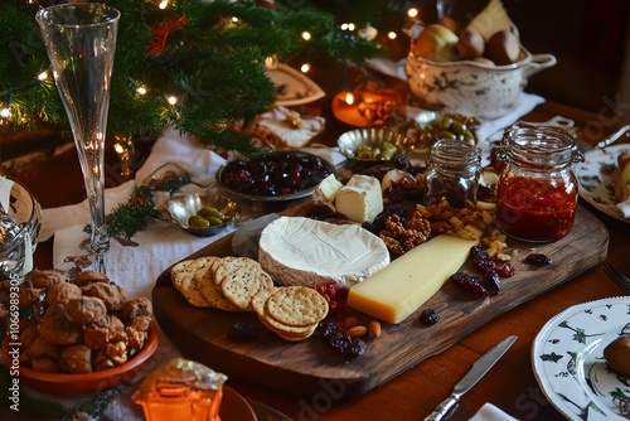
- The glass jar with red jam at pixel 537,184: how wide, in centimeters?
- It's about 9.1 cm across.
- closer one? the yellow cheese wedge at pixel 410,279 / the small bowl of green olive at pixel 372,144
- The yellow cheese wedge is closer.
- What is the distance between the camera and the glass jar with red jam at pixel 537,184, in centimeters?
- That's 148.2 cm.
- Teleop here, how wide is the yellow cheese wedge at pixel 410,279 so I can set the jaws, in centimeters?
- 5.5 cm
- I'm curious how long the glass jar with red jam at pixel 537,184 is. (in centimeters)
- I'd say 13.4 cm.
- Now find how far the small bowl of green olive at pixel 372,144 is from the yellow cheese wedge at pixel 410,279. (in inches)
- roughly 16.1 in
